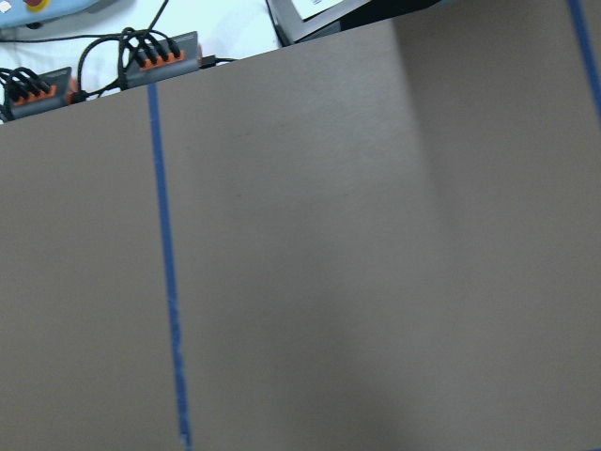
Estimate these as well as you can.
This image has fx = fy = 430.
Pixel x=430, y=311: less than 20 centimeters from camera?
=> no
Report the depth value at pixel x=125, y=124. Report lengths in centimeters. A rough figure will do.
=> 44
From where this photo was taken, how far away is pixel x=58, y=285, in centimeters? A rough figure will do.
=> 42
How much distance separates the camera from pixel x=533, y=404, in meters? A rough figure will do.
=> 0.35
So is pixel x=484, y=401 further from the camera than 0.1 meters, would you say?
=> yes
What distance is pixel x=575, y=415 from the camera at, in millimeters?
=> 346
